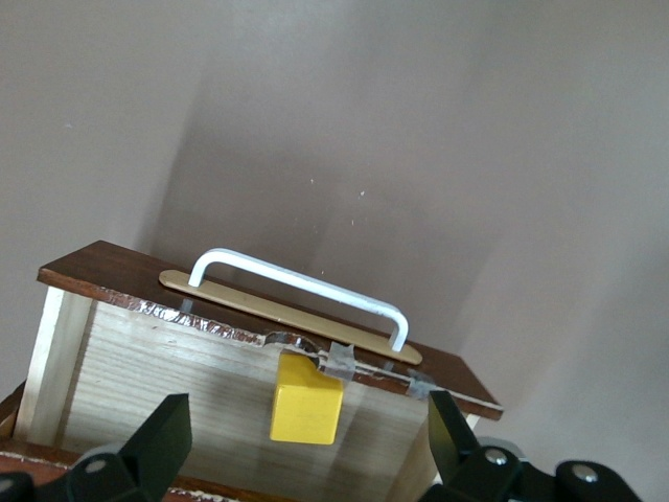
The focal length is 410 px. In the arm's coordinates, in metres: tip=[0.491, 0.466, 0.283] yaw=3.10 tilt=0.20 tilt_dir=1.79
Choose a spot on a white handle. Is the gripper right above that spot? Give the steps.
White handle: at (220, 255)
Spot straight below the gripper: (310, 280)
Gap right in the picture ≈ -0.062 m
Gap up in the picture ≈ 0.020 m
Picture right, in the arm's axes = (cos(yaw), sin(yaw)) = (cos(3.10), sin(3.10)) = (-0.999, 0.042)
Picture up, in the arm's axes = (-sin(yaw), cos(yaw)) = (-0.042, -0.999)
Move = gap right × picture right + gap up × picture up = -0.062 × (-0.999, 0.042) + 0.020 × (-0.042, -0.999) = (0.061, -0.023) m
Goal = tip + move = (0.491, 0.466) + (0.061, -0.023) = (0.552, 0.443) m
Distance to move = √(0.061² + (-0.023)²) = 0.065 m
Lined up (within 0.02 m)? 0.065 ≥ 0.02, so no
